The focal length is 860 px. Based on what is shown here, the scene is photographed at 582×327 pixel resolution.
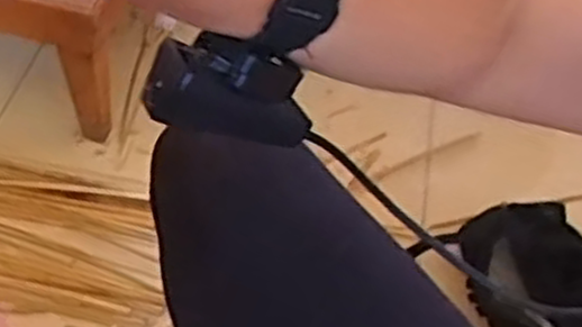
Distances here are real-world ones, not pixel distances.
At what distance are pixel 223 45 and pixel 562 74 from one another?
142 millimetres

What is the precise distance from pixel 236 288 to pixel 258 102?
0.226 m

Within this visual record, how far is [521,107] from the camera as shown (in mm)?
397

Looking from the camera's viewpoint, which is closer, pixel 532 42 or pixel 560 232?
pixel 532 42

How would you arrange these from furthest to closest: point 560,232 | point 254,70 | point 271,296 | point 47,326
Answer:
point 560,232 → point 47,326 → point 271,296 → point 254,70

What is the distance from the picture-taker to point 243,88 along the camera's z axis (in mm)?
345

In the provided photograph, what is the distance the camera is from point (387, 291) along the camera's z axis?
0.560 metres

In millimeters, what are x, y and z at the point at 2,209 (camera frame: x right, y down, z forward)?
(-347, 56, 1024)

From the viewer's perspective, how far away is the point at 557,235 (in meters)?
1.023

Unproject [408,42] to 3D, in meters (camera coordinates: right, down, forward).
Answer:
(0.050, -0.052, 0.370)

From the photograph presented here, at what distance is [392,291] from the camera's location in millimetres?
562

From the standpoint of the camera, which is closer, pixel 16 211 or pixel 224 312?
pixel 224 312

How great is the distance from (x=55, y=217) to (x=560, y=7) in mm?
781

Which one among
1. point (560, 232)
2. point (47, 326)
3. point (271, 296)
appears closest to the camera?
point (271, 296)

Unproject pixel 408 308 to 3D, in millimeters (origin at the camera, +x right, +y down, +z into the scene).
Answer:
(76, 94, 563)

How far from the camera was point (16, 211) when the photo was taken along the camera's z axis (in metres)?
1.023

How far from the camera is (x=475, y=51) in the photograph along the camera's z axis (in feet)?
1.243

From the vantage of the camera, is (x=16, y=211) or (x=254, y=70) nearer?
(x=254, y=70)

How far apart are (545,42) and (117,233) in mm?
736

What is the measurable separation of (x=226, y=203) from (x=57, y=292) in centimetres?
49.2

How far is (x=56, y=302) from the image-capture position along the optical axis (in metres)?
0.954

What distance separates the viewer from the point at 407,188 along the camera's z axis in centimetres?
107.2

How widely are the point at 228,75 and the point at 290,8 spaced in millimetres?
36
